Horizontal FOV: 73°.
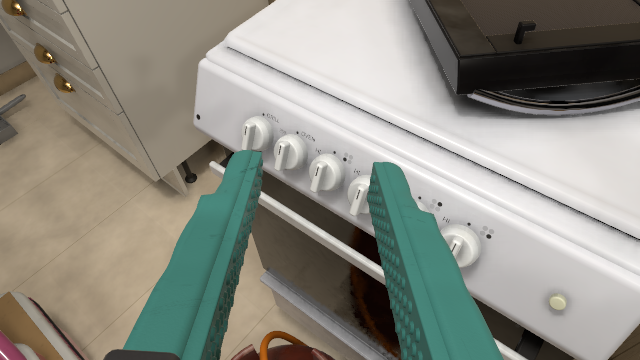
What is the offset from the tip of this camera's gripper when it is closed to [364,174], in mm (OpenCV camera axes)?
(50, -4, 300)

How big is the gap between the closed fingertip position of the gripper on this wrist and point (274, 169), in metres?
0.379

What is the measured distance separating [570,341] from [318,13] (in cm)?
48.6

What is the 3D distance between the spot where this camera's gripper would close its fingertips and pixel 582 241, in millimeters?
311

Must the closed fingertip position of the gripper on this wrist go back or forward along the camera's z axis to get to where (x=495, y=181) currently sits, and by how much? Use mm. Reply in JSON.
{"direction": "forward", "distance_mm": 246}

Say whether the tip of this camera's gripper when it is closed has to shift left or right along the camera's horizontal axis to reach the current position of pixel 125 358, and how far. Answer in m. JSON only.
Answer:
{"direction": "left", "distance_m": 0.030}

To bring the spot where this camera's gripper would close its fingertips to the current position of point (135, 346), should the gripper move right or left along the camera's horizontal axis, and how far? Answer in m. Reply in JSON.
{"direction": "left", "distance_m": 0.031}

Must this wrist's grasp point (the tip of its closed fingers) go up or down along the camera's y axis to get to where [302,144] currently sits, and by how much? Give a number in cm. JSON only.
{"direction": "up", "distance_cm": 3.9}

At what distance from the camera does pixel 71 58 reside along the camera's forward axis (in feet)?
3.505

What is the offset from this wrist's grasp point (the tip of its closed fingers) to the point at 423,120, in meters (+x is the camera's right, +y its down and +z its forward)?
(0.111, -0.061, 0.287)

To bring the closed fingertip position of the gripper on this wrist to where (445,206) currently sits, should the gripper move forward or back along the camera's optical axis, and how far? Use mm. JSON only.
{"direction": "forward", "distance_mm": 257}

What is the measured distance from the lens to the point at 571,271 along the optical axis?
1.233ft

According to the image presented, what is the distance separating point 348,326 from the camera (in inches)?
35.33

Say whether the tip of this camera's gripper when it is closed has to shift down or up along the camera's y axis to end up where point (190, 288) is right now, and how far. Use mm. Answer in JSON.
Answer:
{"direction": "down", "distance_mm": 24}

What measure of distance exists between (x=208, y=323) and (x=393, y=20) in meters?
0.561

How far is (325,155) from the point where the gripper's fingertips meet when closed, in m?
0.314

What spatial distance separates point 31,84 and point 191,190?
1.047 meters

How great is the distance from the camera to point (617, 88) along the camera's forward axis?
1.555 ft

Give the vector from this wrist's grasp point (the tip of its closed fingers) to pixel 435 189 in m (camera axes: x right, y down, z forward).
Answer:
(0.115, 0.011, 0.257)

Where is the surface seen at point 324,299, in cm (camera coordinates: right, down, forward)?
(0.9, 24.3, 87.8)
